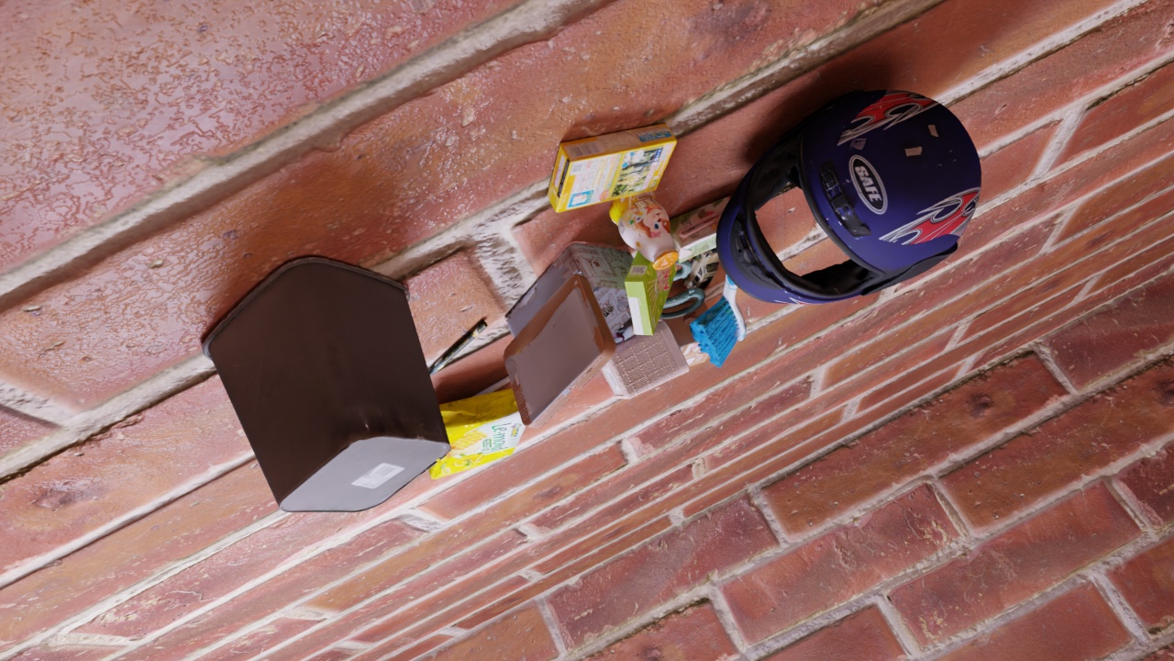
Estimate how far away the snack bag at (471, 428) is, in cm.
138.0
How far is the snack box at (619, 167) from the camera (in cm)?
97.1
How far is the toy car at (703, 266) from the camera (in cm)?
129.9
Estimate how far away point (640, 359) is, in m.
1.288
